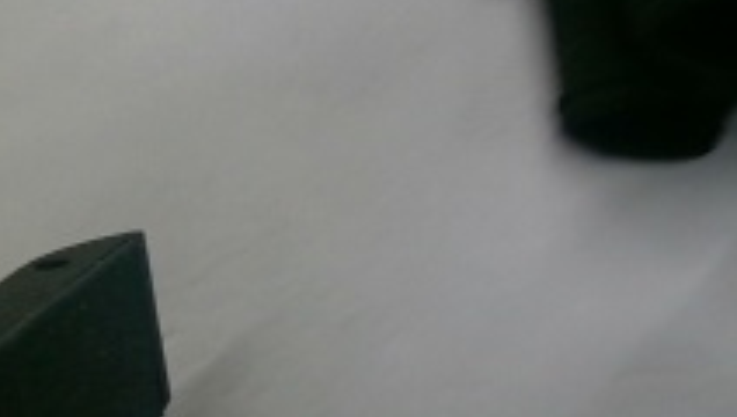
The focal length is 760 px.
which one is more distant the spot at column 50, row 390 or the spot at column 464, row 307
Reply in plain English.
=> Given the spot at column 50, row 390 and the spot at column 464, row 307, the farther one from the lens is the spot at column 464, row 307.
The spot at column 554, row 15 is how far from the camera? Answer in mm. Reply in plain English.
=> The photo places the spot at column 554, row 15 at a depth of 129 mm.
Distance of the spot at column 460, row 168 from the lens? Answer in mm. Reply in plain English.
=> From the lens, the spot at column 460, row 168 is about 126 mm away.
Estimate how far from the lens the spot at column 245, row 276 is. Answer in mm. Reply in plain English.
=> The spot at column 245, row 276 has a depth from the camera of 120 mm.
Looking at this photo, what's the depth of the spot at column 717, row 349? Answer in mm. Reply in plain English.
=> The spot at column 717, row 349 has a depth from the camera of 107 mm.
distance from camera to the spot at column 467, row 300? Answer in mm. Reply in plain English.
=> In this image, the depth of the spot at column 467, row 300 is roughly 115 mm.
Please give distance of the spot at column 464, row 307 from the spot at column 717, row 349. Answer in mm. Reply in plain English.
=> The spot at column 717, row 349 lies at a distance from the spot at column 464, row 307 of about 39 mm.
